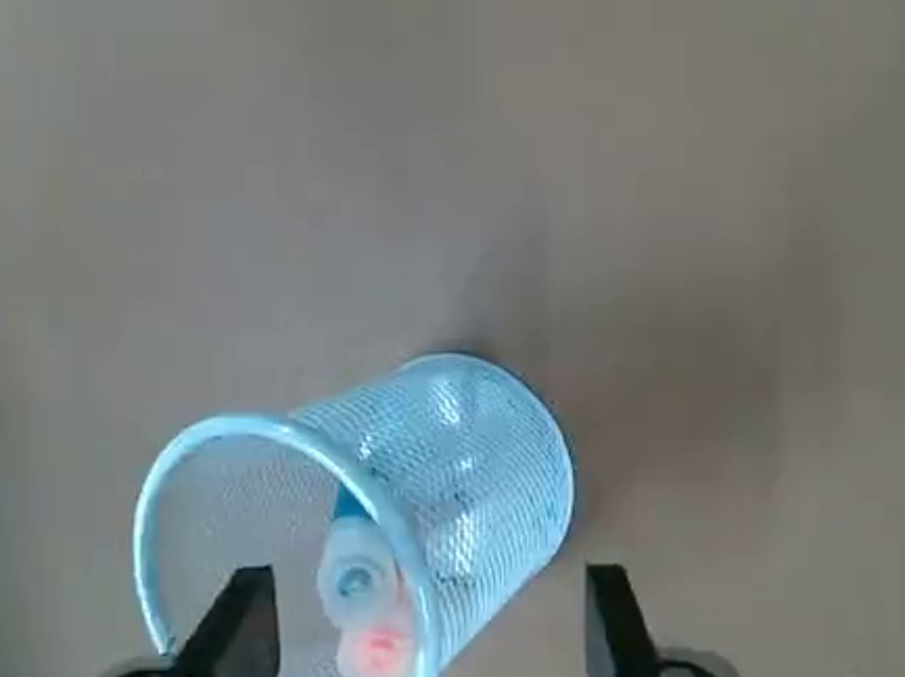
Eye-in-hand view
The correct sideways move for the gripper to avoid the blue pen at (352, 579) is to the right.
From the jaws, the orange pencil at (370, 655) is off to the left as seen in the photo.
